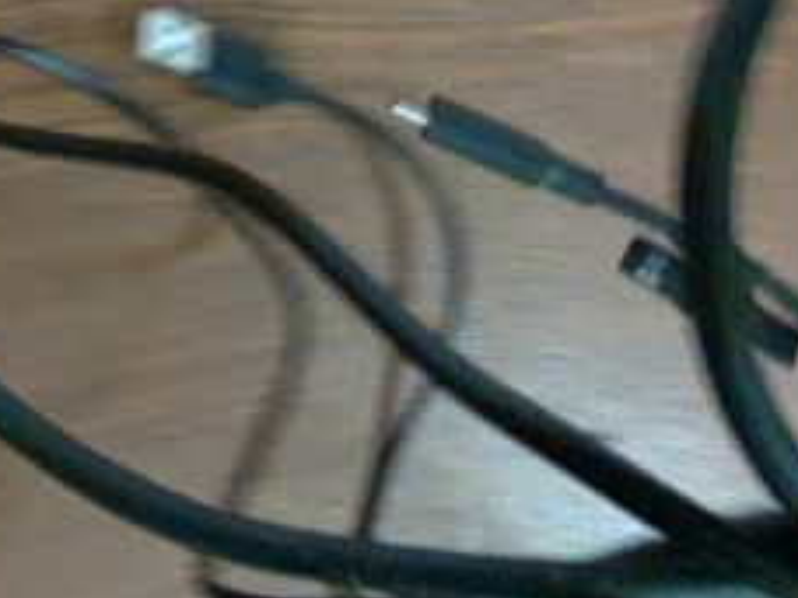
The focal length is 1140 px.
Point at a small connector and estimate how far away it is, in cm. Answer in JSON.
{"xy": [187, 47], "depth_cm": 24.3}
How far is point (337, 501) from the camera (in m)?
0.272
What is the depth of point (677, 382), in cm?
30.2
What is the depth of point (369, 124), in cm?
26.0
